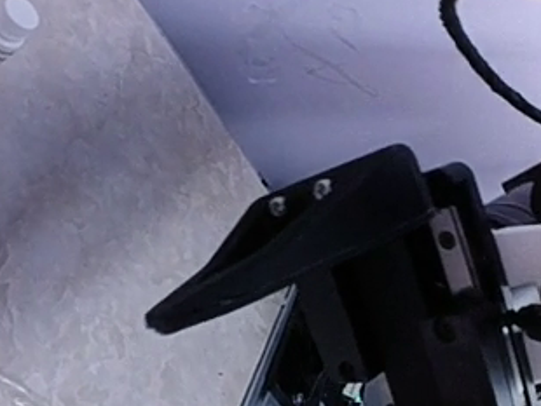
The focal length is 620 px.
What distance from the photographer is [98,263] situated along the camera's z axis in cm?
41.9

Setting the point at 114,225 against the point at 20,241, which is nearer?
the point at 20,241

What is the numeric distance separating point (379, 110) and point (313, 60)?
0.099 meters

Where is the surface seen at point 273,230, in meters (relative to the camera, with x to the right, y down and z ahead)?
(0.001, 0.008, 0.171)

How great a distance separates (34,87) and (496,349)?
0.389 meters

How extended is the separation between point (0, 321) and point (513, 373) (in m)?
0.278

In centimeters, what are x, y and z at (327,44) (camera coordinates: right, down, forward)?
(6.7, -18.6, 70.6)

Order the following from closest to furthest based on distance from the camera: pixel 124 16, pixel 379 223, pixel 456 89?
pixel 379 223 < pixel 124 16 < pixel 456 89

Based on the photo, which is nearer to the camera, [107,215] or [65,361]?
[65,361]

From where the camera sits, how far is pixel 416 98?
0.710 m

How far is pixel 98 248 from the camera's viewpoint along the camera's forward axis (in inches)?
16.79

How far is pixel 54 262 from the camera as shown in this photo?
0.385m

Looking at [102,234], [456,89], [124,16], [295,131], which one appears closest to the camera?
[102,234]

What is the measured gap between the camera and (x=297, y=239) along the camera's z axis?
156mm

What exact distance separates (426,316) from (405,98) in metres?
0.570

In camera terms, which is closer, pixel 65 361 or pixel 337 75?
pixel 65 361

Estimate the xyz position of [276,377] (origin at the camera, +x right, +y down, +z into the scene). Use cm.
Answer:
(0.6, 15.6, 53.7)

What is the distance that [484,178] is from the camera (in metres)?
0.730

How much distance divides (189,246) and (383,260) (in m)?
0.355

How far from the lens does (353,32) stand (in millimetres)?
692

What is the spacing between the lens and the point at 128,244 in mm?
457

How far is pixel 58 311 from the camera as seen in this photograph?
0.370 metres

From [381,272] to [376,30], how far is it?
1.807 feet
